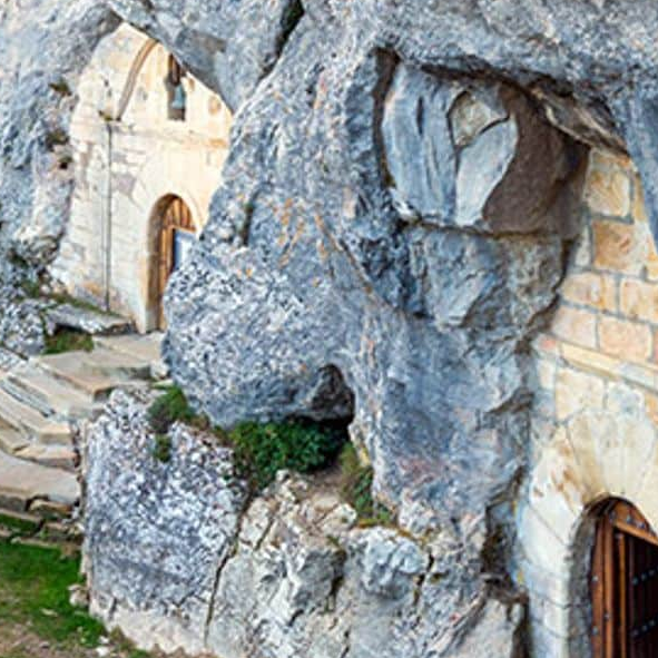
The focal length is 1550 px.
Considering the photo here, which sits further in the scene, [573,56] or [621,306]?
[621,306]

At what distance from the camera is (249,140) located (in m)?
12.6

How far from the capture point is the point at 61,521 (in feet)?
49.6

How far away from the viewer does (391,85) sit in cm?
957

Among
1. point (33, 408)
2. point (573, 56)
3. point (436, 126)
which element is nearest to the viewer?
point (573, 56)

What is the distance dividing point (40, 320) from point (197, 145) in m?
3.75

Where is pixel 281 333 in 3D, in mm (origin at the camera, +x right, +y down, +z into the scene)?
(-369, 33, 12003)

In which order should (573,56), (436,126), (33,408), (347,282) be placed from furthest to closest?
(33,408) → (347,282) → (436,126) → (573,56)

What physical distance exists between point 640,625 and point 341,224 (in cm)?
328

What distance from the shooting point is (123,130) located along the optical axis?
65.4 feet

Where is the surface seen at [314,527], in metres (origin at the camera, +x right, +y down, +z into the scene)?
(-0.10, 1.41, 11.21)

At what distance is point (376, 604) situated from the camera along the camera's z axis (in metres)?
10.7

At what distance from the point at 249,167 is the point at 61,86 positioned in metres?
9.79

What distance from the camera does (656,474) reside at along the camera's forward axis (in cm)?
921

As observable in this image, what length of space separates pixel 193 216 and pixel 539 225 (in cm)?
927

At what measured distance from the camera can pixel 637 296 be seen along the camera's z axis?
9.36m

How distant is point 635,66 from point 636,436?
115 inches

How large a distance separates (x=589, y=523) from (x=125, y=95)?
11.4 metres

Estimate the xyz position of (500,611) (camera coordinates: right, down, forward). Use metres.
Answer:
(1.13, 1.87, 10.37)

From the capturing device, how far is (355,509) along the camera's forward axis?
1122cm

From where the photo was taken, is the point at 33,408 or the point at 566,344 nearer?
the point at 566,344

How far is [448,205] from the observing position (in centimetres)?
956

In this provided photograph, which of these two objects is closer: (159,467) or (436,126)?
(436,126)
